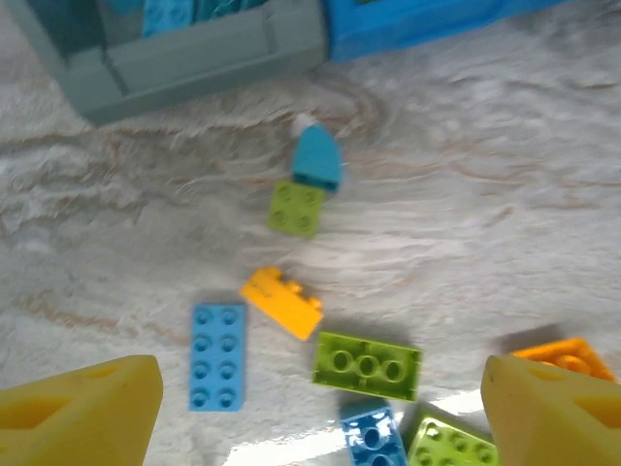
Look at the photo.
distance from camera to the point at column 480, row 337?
25.2cm, roughly.

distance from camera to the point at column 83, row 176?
26.2cm, roughly.

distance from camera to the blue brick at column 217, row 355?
23.0cm, roughly.

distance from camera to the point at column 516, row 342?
25.1cm, roughly.

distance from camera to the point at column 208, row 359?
23.0cm, roughly.

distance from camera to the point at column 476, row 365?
25.0cm, roughly.

